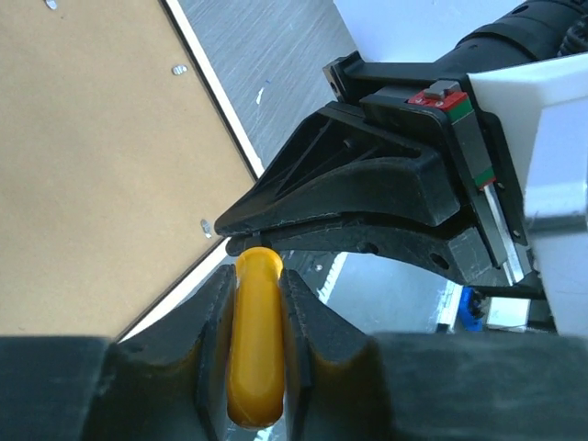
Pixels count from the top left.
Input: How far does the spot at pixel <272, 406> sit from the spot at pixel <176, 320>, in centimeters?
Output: Best guess: 3.6 centimeters.
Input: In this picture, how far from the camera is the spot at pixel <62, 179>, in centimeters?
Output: 33.2 centimeters.
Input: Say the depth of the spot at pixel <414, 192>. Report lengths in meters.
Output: Estimated at 0.122 meters.
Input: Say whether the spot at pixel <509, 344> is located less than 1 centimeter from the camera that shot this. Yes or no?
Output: no
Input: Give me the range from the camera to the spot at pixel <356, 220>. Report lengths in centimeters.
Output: That's 15.7 centimeters.
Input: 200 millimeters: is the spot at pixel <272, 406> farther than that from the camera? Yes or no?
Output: no
